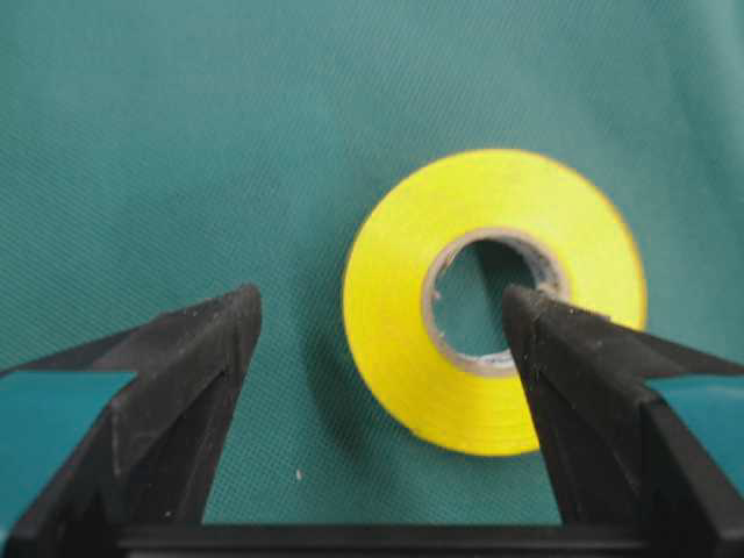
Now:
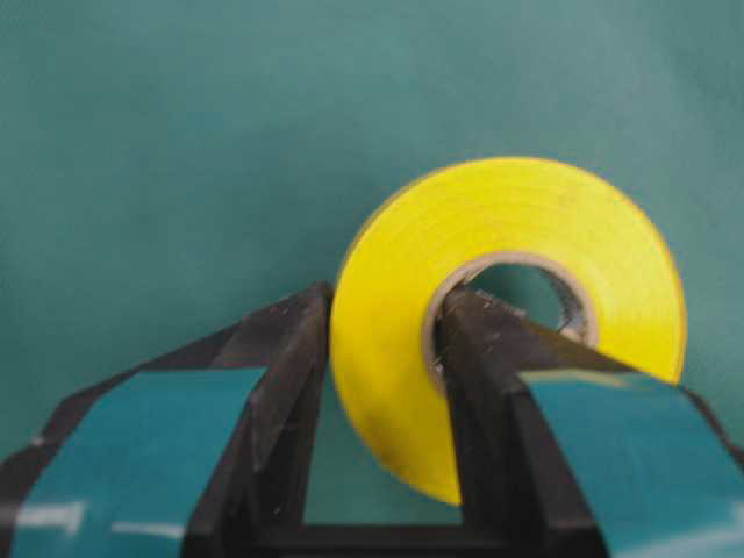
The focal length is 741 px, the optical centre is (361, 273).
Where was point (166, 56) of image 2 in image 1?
[85, 116]
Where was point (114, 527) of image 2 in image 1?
on the gripper
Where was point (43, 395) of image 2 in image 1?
out of view
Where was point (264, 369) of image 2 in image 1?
on the gripper
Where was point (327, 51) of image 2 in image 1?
[247, 108]
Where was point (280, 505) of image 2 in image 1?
on the gripper
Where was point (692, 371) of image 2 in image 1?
hidden
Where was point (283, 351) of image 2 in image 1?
on the gripper
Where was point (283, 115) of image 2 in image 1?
[204, 173]
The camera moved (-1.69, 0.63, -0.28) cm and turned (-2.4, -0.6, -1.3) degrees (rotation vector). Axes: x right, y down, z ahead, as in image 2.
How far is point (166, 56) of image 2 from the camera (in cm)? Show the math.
Match in image 1: (85, 116)
Lens distortion: small
Corrected for the turn = (85, 116) rotated by (2.4, 0.6, 1.3) degrees = (95, 78)
Disparity in x = 95 - 166 = -71 px
Pixels from centre = 95 - 361 = -266 px
Depth = (focal length × move right - pixels from centre × move ahead) / disparity = (741 × (-1.69) - (-266) × (-0.28)) / (-71) = (-1252.29 - 74.48) / (-71) = -1326.77 / (-71) = 18.7 cm
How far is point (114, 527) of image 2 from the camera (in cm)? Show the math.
Match in image 1: it moves with the camera, so can't triangulate
Depth ≈ 6.6 cm
